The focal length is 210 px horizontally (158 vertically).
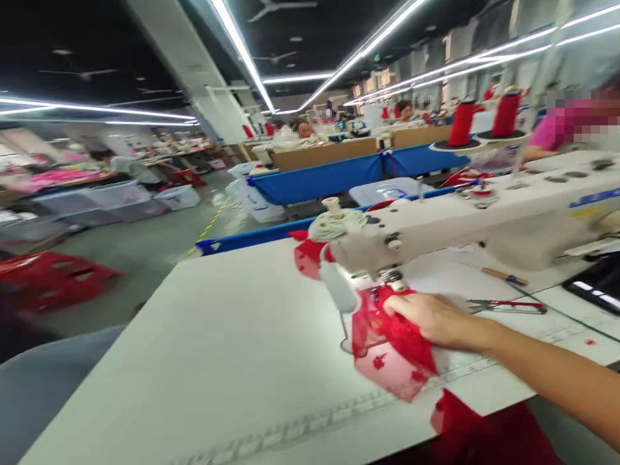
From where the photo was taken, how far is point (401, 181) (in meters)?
1.22

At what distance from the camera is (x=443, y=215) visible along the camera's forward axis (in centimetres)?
19.8

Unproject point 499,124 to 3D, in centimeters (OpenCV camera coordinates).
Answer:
(43.3, -34.0, 37.3)

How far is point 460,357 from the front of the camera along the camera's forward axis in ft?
0.74

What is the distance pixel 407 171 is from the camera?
5.672 feet

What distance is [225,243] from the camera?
2.596 ft

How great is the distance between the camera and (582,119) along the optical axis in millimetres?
691

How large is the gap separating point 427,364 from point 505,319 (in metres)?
0.15

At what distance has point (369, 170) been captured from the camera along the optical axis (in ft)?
5.33

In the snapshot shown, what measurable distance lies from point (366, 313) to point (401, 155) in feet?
5.94

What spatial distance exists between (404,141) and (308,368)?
6.244 ft

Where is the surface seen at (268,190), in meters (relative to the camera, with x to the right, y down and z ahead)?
(-0.280, -0.412, 1.654)

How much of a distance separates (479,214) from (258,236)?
65.5cm

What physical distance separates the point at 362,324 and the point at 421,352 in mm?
105

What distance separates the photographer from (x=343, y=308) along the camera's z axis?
209 millimetres

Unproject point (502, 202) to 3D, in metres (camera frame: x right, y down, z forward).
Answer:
(0.227, -0.050, 0.193)

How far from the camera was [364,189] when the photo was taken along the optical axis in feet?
3.88
